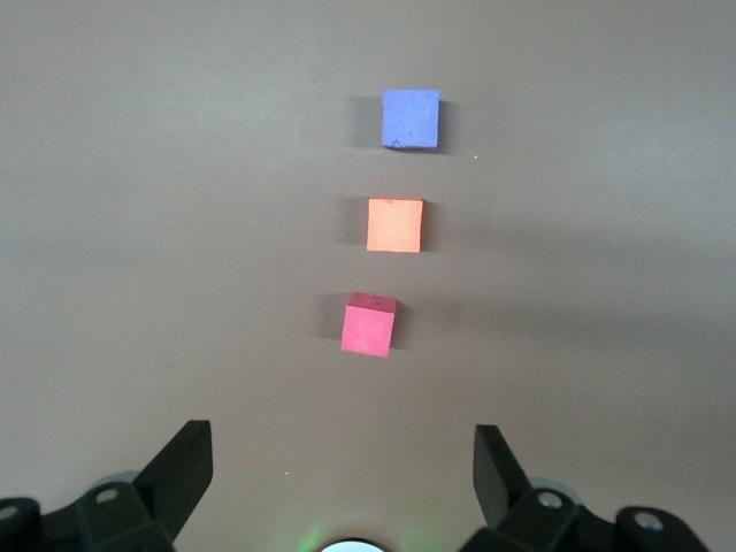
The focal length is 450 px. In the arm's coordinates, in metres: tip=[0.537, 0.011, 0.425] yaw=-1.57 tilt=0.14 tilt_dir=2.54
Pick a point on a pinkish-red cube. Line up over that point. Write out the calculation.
Pinkish-red cube: pixel (369, 313)
Going straight down, the gripper lands at: (390, 261)
Gap right in the picture ≈ -0.024 m
Gap up in the picture ≈ -0.058 m
Picture right, in the arm's axes = (cos(yaw), sin(yaw)) = (cos(-1.57), sin(-1.57)) = (0.001, -1.000)
Picture up, in the arm's axes = (-sin(yaw), cos(yaw)) = (1.000, 0.001)
Move = gap right × picture right + gap up × picture up = -0.024 × (0.001, -1.000) + (-0.058) × (1.000, 0.001) = (-0.058, 0.024) m
New position = tip + move = (0.537, 0.011) + (-0.058, 0.024) = (0.479, 0.035) m
Length of the move = √((-0.058)² + 0.024²) = 0.063 m
Lined up already (within 0.02 m)? 0.063 ≥ 0.02, so no
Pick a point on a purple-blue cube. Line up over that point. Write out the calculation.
Purple-blue cube: pixel (409, 109)
Going straight down, the gripper lands at: (390, 261)
Gap right in the picture ≈ 0.027 m
Gap up in the picture ≈ 0.176 m
Picture right, in the arm's axes = (cos(yaw), sin(yaw)) = (cos(-1.57), sin(-1.57)) = (0.001, -1.000)
Picture up, in the arm's axes = (-sin(yaw), cos(yaw)) = (1.000, 0.001)
Move = gap right × picture right + gap up × picture up = 0.027 × (0.001, -1.000) + 0.176 × (1.000, 0.001) = (0.176, -0.027) m
New position = tip + move = (0.537, 0.011) + (0.176, -0.027) = (0.713, -0.016) m
Length of the move = √(0.176² + (-0.027)²) = 0.178 m
Lined up already (within 0.02 m)? 0.178 ≥ 0.02, so no
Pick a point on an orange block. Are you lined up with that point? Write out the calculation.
Orange block: pixel (395, 217)
Going straight down, the gripper lands at: (390, 261)
Gap right in the picture ≈ 0.009 m
Gap up in the picture ≈ 0.060 m
Picture right, in the arm's axes = (cos(yaw), sin(yaw)) = (cos(-1.57), sin(-1.57)) = (0.001, -1.000)
Picture up, in the arm's axes = (-sin(yaw), cos(yaw)) = (1.000, 0.001)
Move = gap right × picture right + gap up × picture up = 0.009 × (0.001, -1.000) + 0.060 × (1.000, 0.001) = (0.060, -0.009) m
New position = tip + move = (0.537, 0.011) + (0.060, -0.009) = (0.597, 0.002) m
Length of the move = √(0.060² + (-0.009)²) = 0.061 m
Lined up (within 0.02 m)? 0.061 ≥ 0.02, so no
